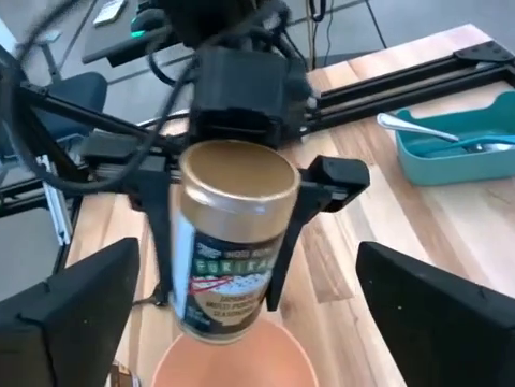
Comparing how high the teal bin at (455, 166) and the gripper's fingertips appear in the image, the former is higher.
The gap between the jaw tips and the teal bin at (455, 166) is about 40.7 centimetres.
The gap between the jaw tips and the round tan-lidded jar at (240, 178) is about 6.3 centimetres.
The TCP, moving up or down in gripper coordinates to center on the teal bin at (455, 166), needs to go 5.6 centimetres down.
